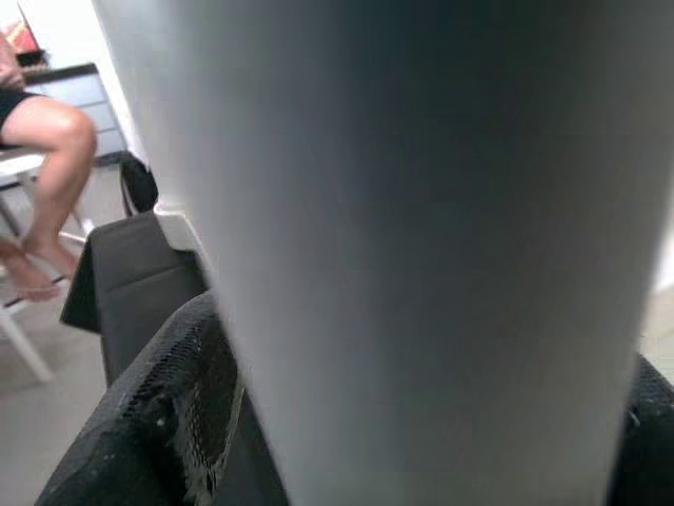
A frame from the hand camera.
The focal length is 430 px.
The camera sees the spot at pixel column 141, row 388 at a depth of 62 mm.
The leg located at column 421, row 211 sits 49 mm from the camera.
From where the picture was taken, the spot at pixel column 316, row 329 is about 60 mm away.
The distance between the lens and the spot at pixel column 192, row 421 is 64 mm.
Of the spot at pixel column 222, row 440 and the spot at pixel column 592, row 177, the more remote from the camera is the spot at pixel column 222, row 440.
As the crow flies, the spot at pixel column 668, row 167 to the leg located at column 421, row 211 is 34 mm.
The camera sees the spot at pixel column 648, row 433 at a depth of 61 mm.
